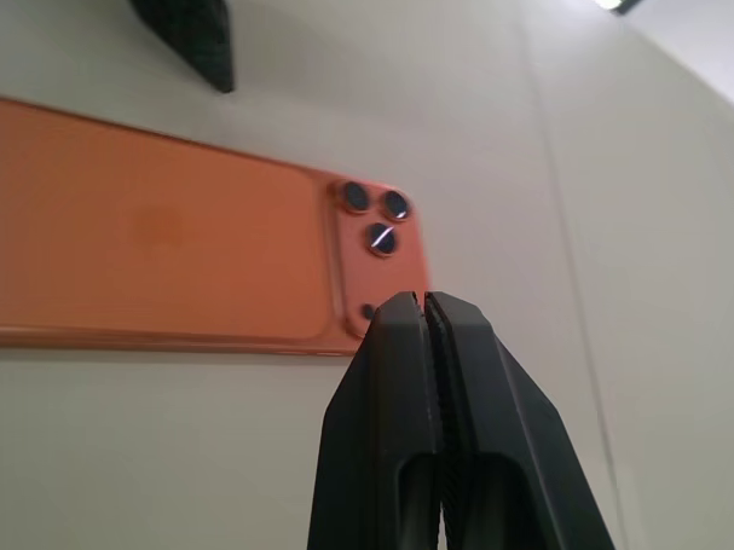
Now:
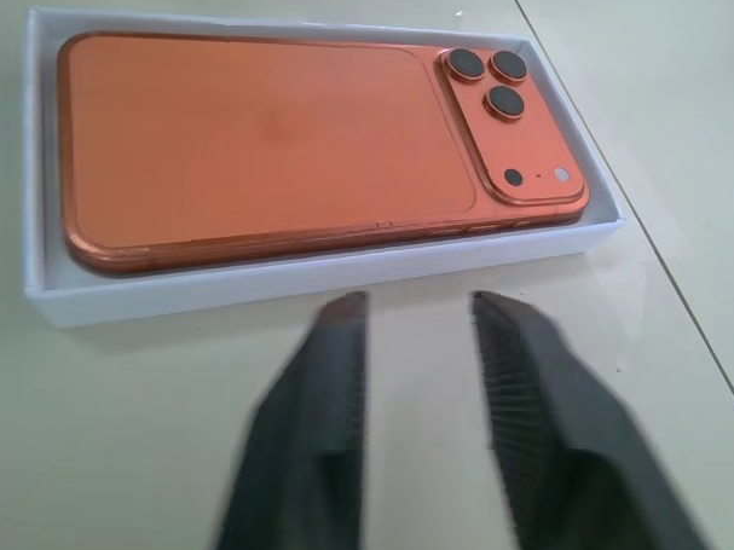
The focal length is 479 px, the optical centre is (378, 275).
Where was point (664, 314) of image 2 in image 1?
out of view
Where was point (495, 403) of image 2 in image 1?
on the gripper
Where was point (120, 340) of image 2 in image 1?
out of view
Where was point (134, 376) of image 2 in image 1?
out of view
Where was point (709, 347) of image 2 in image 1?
out of view
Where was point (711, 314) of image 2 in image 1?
out of view
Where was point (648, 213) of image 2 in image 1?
out of view
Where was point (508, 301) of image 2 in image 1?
on the gripper
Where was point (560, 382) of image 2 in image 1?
on the gripper
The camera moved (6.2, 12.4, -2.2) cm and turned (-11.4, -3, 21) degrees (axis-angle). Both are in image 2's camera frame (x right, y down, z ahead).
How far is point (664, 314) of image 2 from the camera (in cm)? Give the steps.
Match in image 1: out of view, so can't triangulate
Estimated depth ≈ 18.7 cm
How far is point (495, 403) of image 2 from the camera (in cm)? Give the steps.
Match in image 1: it moves with the camera, so can't triangulate
Estimated depth ≈ 8.4 cm
